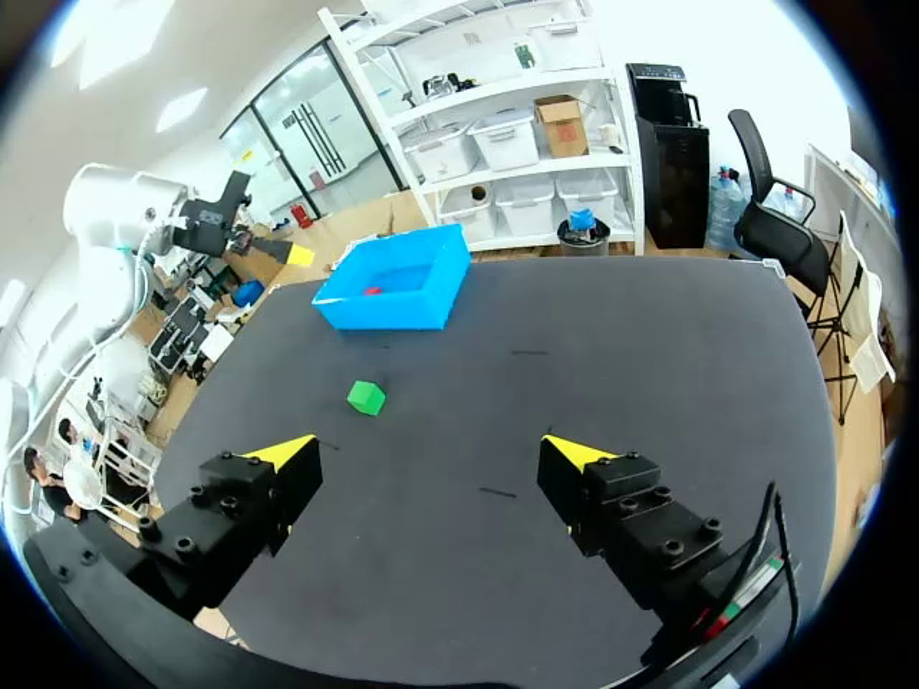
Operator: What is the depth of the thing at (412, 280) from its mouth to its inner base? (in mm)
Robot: 69
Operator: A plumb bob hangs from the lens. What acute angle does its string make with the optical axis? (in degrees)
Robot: 45
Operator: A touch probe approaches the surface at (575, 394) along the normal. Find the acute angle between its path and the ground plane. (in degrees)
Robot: 90
